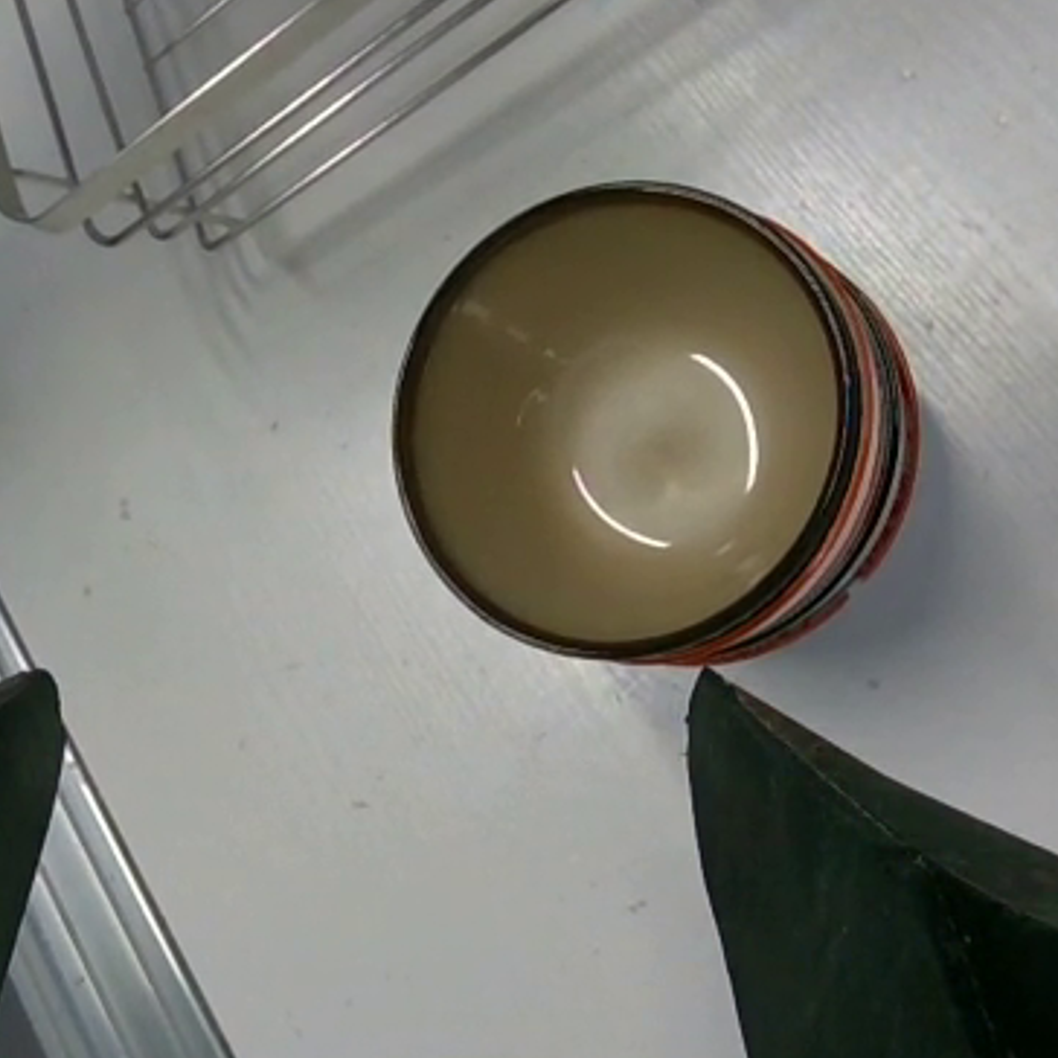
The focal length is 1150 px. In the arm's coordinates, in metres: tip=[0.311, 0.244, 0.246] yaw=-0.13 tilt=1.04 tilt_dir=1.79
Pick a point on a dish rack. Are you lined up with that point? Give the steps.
Dish rack: at (222, 30)
Spot straight below the gripper: (782, 670)
Error right in the image ≈ -0.217 m
Error up in the image ≈ 0.260 m
Image right, in the arm's axes = (cos(yaw), sin(yaw)) = (cos(-0.13), sin(-0.13)) = (0.992, -0.130)
Image up, in the arm's axes = (-sin(yaw), cos(yaw)) = (0.130, 0.992)
Move = error right × image right + error up × image up = -0.217 × (0.992, -0.130) + 0.260 × (0.130, 0.992) = (-0.181, 0.286) m
New position = tip + move = (0.311, 0.244) + (-0.181, 0.286) = (0.130, 0.530) m
Length of the move = √((-0.181)² + 0.286²) = 0.338 m
Lined up (within 0.02 m)? 0.338 ≥ 0.02, so no
